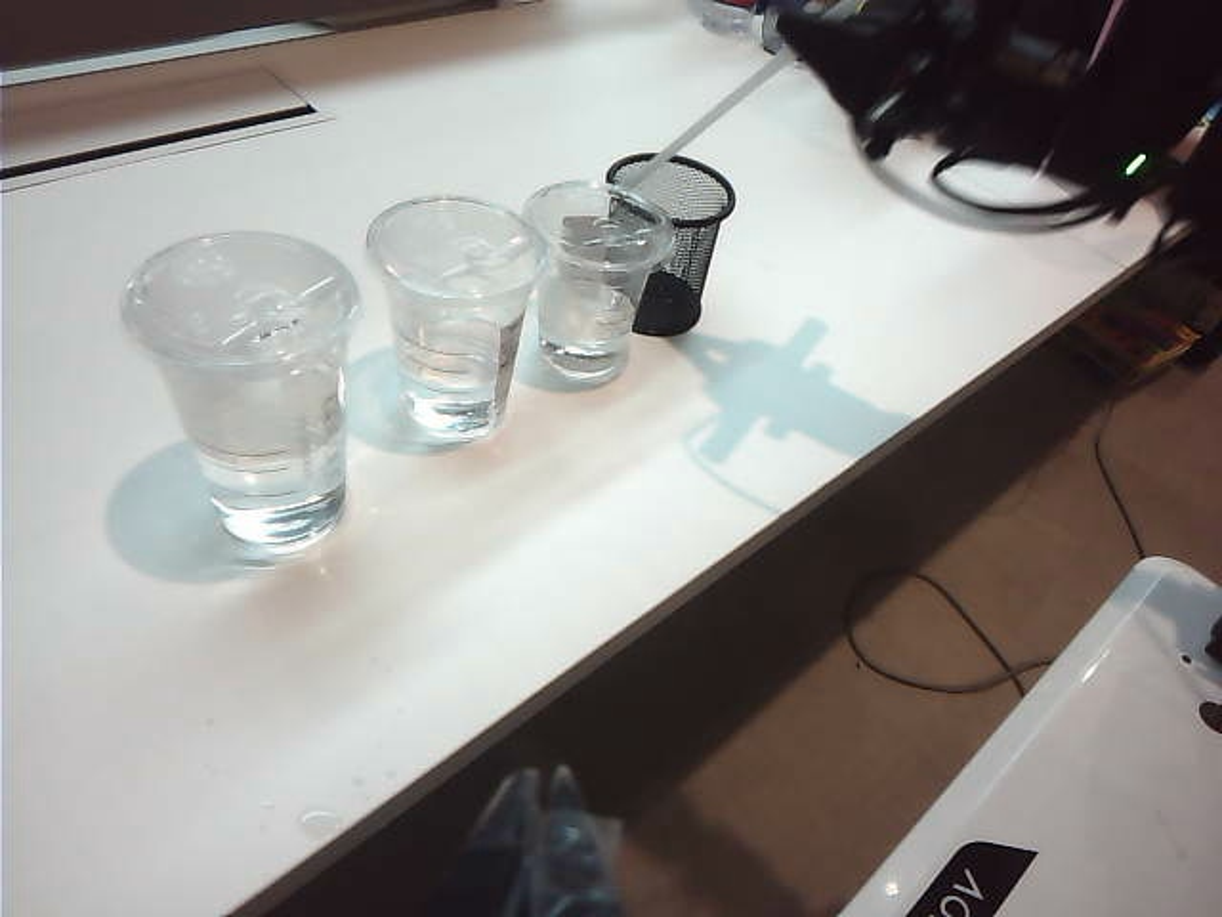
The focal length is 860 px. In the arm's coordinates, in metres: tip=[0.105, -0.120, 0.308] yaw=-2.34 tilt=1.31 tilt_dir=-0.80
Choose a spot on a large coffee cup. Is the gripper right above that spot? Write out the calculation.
Large coffee cup: at (245, 383)
Going straight down, the gripper lands: below the picture
Gap right in the picture ≈ -0.135 m
Gap up in the picture ≈ 0.241 m
Picture right, in the arm's axes = (cos(yaw), sin(yaw)) = (cos(-2.34), sin(-2.34)) = (-0.696, -0.718)
Picture up, in the arm's axes = (-sin(yaw), cos(yaw)) = (0.718, -0.696)
Move = gap right × picture right + gap up × picture up = -0.135 × (-0.696, -0.718) + 0.241 × (0.718, -0.696) = (0.267, -0.071) m
Target = tip + move = (0.105, -0.120) + (0.267, -0.071) = (0.372, -0.191) m
Distance to move = √(0.267² + (-0.071)²) = 0.276 m
Lined up (within 0.02 m)? 0.276 ≥ 0.02, so no
